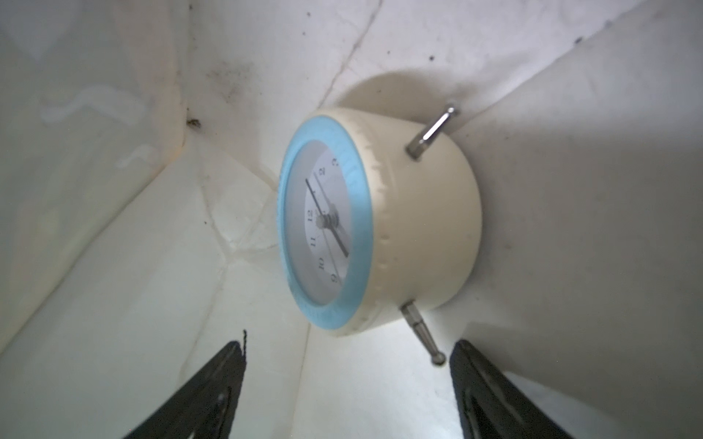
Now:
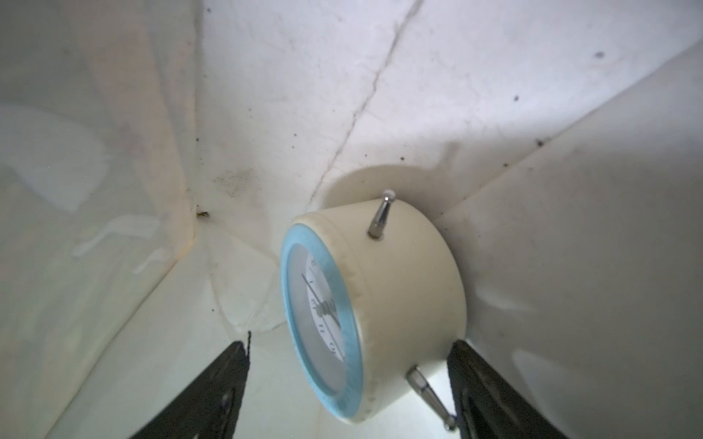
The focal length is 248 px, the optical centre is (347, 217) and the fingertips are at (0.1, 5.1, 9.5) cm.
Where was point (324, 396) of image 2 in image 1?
[307, 305]
